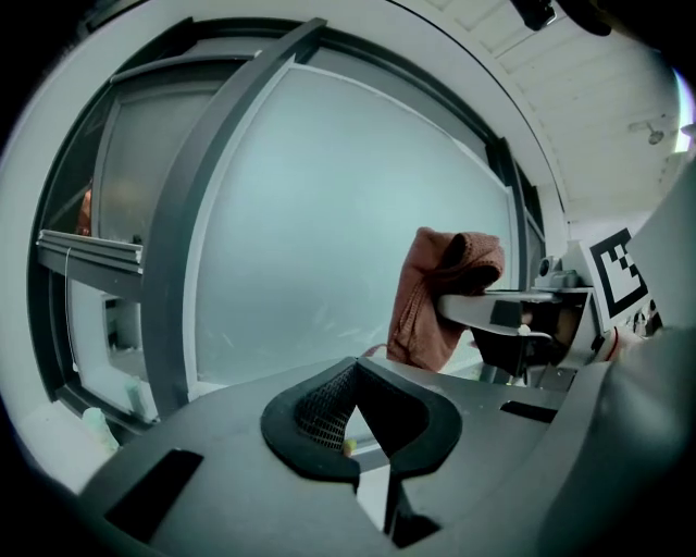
viewer distance to the surface at (374,208) (inches) ... 20
the cloth near (435,294) range from camera (inches) ... 6
closer to camera (the surface at (209,251) vs the surface at (339,206)) ... surface at (209,251)
the surface at (258,210) or the surface at (356,428) in front ... surface at (258,210)
